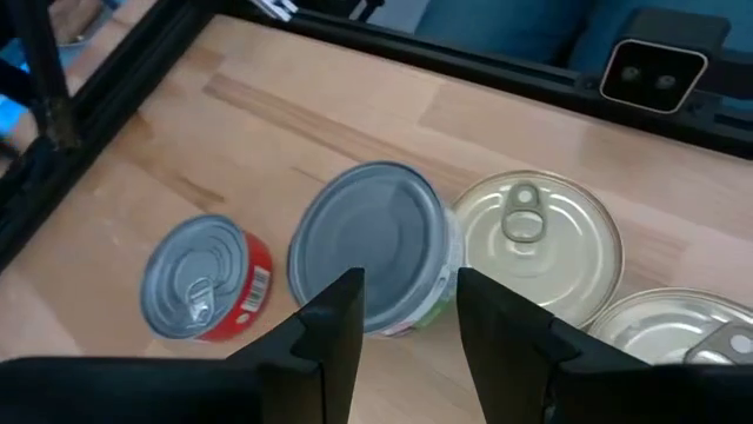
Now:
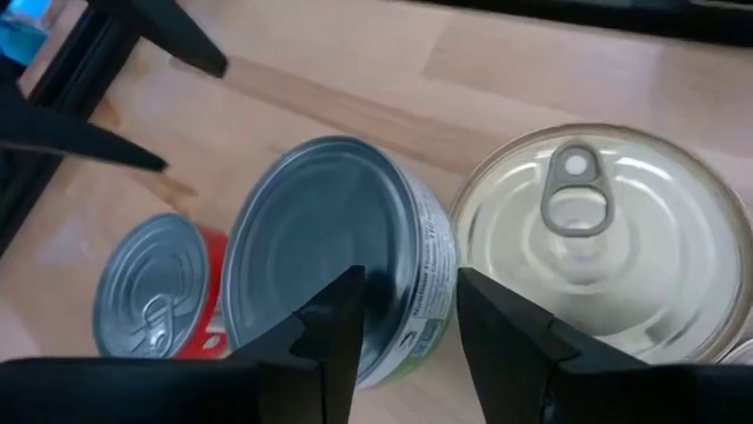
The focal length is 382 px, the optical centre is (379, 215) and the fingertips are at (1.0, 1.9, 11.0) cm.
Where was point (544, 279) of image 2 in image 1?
[501, 268]
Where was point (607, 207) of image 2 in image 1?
[543, 225]
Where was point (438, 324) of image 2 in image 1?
[441, 304]
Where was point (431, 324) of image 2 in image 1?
[437, 304]
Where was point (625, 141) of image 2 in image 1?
[556, 184]
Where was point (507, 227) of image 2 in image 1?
[479, 234]
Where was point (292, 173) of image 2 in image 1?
[349, 185]
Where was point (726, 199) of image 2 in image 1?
[609, 224]
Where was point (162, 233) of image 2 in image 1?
[207, 230]
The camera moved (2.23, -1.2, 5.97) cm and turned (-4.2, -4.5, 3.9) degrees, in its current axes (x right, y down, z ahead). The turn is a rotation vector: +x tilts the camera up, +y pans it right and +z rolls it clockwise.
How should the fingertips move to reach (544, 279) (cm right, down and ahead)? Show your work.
Match in image 1: (501, 268)
Lens distortion: small
Without the rotation = (501, 268) rotated by (4.2, 4.5, -3.9) degrees = (536, 231)
Parallax in y = 231 - 279 = -48 px
Pixels from centre = 231 - 215 = 16 px
Depth = (focal length * move down - pixels from centre * move ahead) / parallax = (382 * (-1.2) - 16 * 5.97) / (-48) = (-458.4 - 95.52) / (-48) = -553.92 / (-48) = 11.5 cm
Right of the camera = (x - centre x) * depth / focal length = (544 - 379) * 11.5 / 382 = 5.0 cm
Down from the camera = (y - centre y) * depth / focal length = (279 - 215) * 11.5 / 382 = 1.9 cm
From the fingertips = (right, down, depth) - fingertips = (5.0, 1.9, 11.5) - (1.0, 1.9, 11.0) = (4.0, 0.0, 0.5) cm
Between the fingers? maybe
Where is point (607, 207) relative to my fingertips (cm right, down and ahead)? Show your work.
Match in image 1: (543, 225)
Lens distortion: small, but there's too little parallax to triangulate reliably
Depth by eye ≈ 11.9 cm
Right of the camera = (x - centre x) * depth / focal length = (607 - 379) * 11.9 / 382 = 7.1 cm
Down from the camera = (y - centre y) * depth / focal length = (207 - 215) * 11.9 / 382 = -0.2 cm
From the fingertips = (right, down, depth) - fingertips = (7.1, -0.2, 11.9) - (1.0, 1.9, 11.0) = (6.1, -2.1, 0.9) cm
Between the fingers? no
